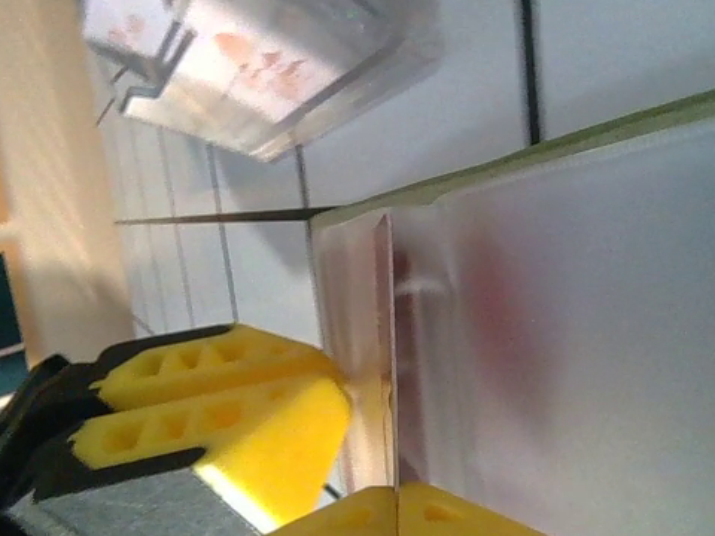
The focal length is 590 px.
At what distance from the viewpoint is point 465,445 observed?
0.123 metres

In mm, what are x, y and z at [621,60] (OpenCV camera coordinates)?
(37, -29, 82)

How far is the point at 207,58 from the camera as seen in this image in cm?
15.2

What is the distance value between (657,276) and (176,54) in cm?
12.9

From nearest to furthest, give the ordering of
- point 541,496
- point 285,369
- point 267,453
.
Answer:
point 541,496
point 267,453
point 285,369

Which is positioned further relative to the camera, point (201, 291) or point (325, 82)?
point (201, 291)

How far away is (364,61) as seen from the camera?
0.421 feet

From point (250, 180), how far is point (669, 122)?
0.571ft

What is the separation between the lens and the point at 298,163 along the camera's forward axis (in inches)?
7.36

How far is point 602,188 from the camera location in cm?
8.8

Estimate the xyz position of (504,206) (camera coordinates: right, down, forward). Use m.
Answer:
(0.026, -0.011, 0.104)

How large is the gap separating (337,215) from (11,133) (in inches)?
24.85

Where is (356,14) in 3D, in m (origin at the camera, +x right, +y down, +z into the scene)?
(0.000, -0.048, 0.115)

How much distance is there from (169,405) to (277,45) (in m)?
0.088

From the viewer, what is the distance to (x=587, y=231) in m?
0.091

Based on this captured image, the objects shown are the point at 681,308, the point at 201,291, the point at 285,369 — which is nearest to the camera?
the point at 681,308

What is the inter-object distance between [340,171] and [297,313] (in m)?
0.065

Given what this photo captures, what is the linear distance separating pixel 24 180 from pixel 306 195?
23.70 inches

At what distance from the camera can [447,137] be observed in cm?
12.0

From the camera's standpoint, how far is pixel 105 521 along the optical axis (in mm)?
126

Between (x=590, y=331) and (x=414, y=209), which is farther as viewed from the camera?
(x=414, y=209)

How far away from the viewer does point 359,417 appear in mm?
155
